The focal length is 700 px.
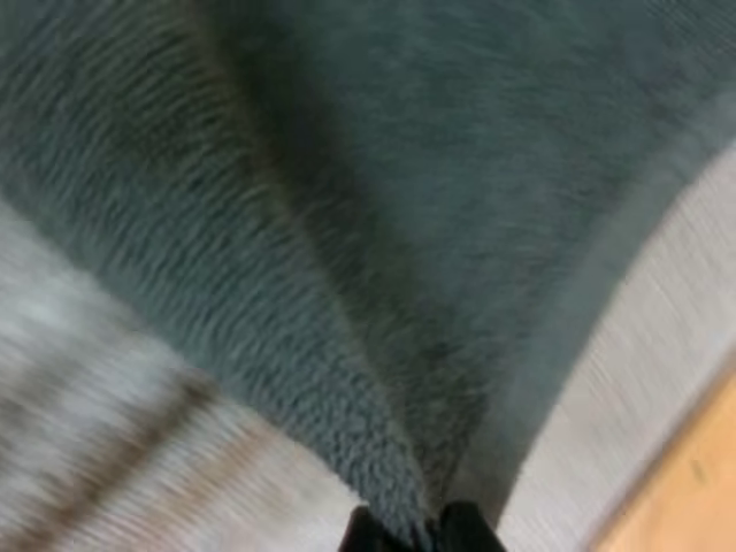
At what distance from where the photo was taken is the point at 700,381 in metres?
0.23

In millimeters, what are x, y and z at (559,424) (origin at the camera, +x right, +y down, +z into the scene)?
(52, 41, 209)

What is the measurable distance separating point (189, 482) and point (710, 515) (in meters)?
0.18

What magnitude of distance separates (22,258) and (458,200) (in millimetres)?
92

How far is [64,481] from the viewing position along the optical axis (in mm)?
155

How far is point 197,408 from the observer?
0.17 m

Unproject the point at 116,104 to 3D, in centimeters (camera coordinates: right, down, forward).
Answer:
(-4.2, -2.9, 11.3)

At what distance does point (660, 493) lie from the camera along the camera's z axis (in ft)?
0.77

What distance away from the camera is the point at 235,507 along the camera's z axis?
0.564 ft

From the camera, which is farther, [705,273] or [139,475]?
[705,273]

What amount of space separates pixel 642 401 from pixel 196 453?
13.8 cm

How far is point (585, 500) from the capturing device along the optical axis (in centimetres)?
21.6

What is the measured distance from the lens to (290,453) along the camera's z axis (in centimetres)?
17.6

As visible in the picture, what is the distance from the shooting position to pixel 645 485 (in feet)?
0.75

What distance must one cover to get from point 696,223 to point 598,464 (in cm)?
8.2

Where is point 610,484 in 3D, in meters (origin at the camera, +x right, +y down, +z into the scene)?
(0.071, 0.061, 0.220)

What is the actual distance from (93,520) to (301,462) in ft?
0.16

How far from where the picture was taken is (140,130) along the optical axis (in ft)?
0.37

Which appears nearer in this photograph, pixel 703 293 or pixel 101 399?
pixel 101 399

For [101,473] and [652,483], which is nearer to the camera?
[101,473]

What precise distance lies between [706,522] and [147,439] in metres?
0.19
